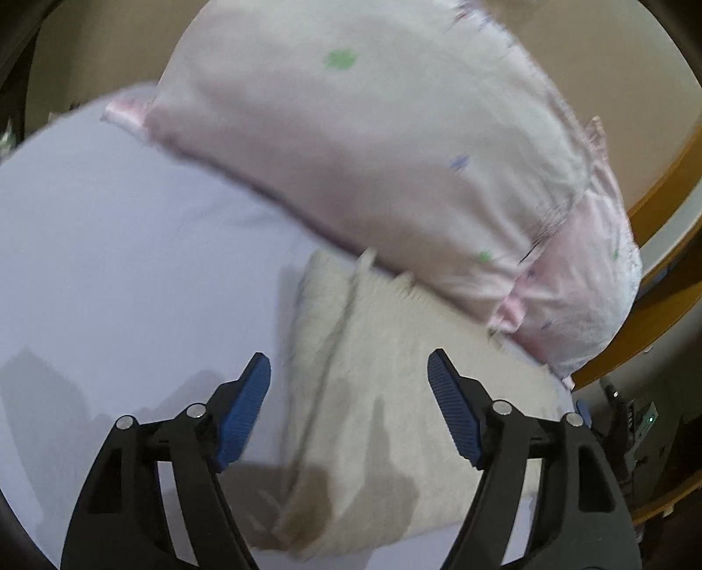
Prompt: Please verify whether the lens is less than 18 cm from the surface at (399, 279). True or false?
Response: False.

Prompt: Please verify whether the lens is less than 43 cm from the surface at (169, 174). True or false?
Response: True.

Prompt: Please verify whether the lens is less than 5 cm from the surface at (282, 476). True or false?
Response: False.

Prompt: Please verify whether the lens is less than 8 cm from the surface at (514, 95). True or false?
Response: False.

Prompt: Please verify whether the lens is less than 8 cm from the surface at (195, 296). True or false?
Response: False.

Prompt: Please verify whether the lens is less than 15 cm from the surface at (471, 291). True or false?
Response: False.

